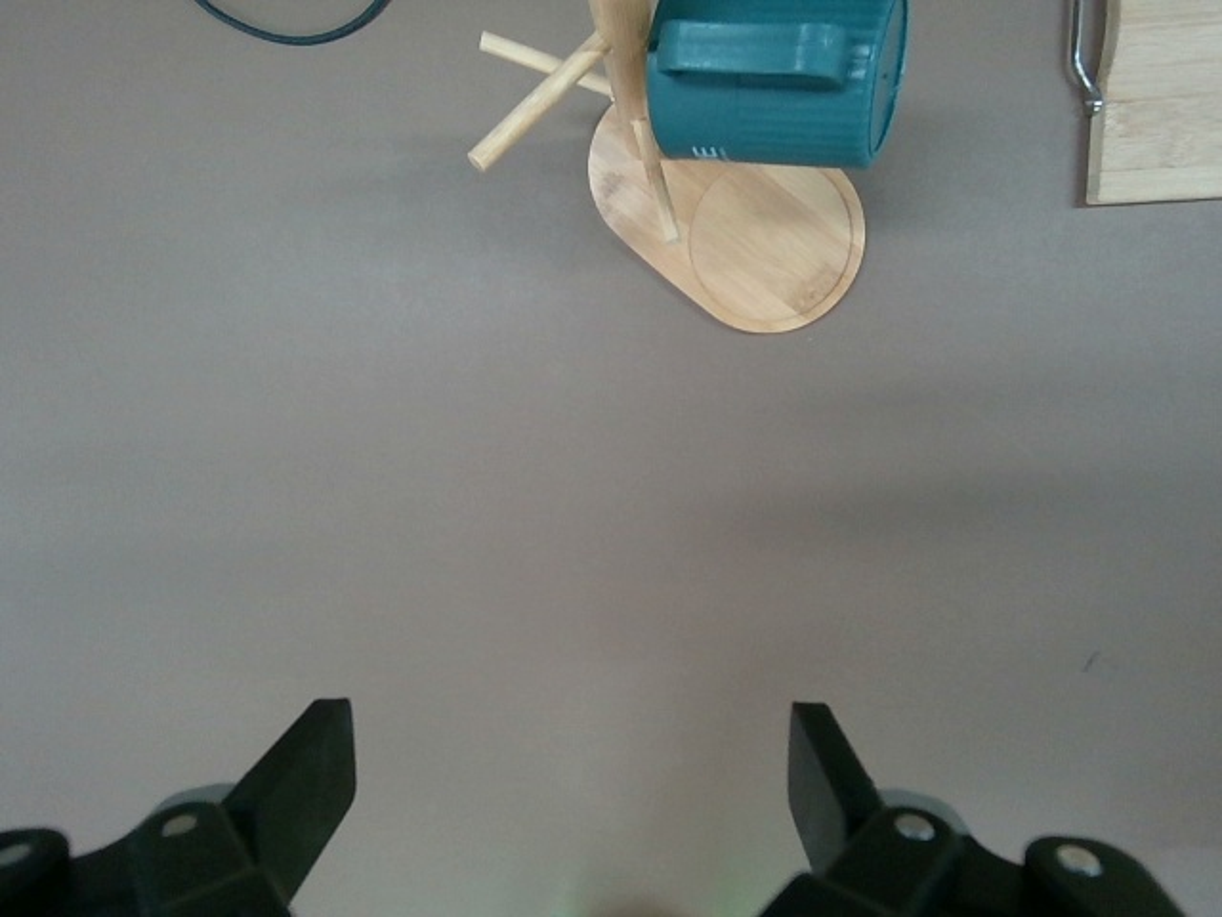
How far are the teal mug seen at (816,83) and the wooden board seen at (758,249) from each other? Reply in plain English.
The real-world distance between the teal mug seen at (816,83) and the wooden board seen at (758,249) is approximately 10.4 in.
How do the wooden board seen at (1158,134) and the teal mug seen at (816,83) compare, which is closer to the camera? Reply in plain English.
Checking the wooden board seen at (1158,134) against the teal mug seen at (816,83), the one with less depth is the teal mug.
